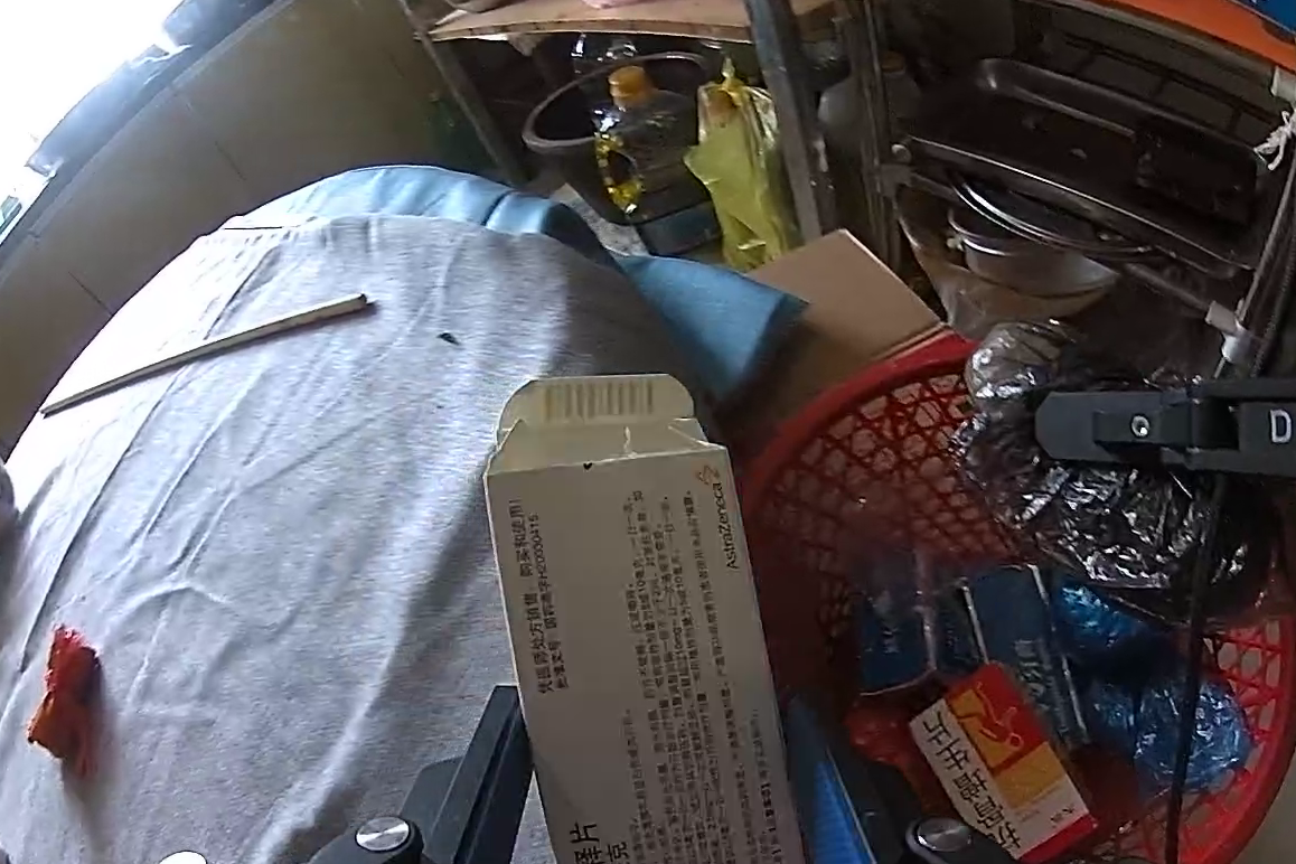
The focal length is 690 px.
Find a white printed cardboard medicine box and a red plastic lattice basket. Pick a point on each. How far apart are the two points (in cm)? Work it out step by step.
White printed cardboard medicine box: pixel (650, 691), depth ≈ 11.4 cm
Red plastic lattice basket: pixel (813, 478), depth ≈ 28.6 cm
Offset across the image ≈ 8.4 cm
Depth offset = 28.6 − 11.4 = 17.2 cm
Straight-line distance = √(offset across the image² + depth offset²) = √(8.4² + 17.2²) = 19.1 cm
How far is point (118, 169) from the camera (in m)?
0.961
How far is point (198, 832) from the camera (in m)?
0.213
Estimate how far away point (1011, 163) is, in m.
0.394
